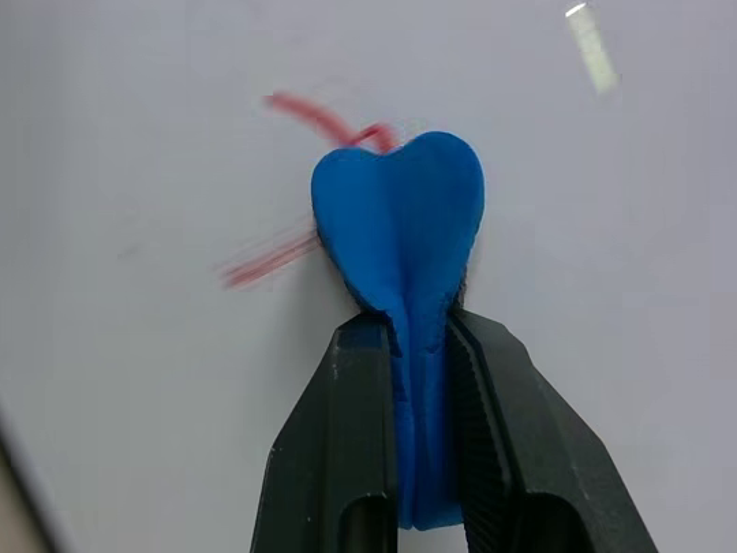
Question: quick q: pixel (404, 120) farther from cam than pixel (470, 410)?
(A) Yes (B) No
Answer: A

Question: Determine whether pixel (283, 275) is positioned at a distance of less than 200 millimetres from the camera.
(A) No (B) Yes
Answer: B

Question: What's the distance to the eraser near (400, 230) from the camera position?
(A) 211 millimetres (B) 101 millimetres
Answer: B

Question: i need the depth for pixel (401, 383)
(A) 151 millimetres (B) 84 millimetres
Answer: B

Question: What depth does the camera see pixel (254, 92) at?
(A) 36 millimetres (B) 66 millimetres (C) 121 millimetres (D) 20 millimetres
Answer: C

